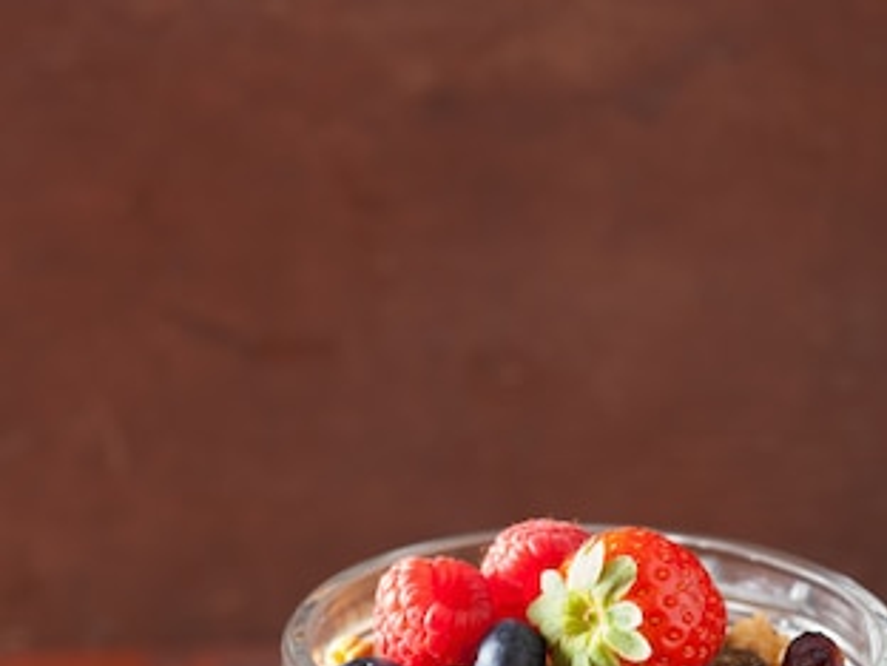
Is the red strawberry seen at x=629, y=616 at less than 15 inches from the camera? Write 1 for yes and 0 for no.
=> 0
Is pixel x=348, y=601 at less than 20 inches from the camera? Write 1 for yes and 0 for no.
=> 0
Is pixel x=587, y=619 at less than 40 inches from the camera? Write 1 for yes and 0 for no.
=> 1
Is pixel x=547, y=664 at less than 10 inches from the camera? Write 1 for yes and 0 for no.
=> 0
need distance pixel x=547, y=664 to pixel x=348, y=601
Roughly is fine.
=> roughly 2 inches
